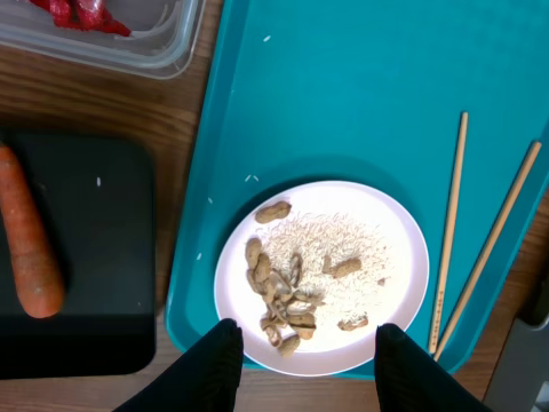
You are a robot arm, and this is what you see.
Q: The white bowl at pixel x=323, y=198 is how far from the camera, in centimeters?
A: 30.9 cm
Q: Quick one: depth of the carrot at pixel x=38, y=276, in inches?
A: 10.3 in
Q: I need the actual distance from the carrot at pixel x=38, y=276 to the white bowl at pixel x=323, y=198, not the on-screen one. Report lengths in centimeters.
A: 21.8 cm
